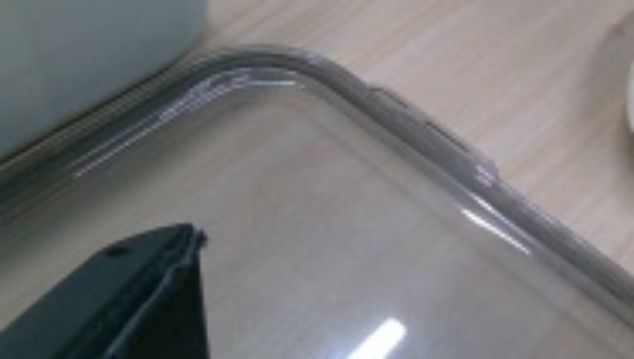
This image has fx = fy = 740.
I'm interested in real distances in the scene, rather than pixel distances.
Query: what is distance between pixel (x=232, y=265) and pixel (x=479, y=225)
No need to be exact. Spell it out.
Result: six centimetres
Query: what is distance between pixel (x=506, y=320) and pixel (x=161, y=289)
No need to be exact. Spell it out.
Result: nine centimetres
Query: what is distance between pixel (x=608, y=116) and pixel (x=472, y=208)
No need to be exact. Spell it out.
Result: five centimetres
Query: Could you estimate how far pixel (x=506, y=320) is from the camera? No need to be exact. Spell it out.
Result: fifteen centimetres
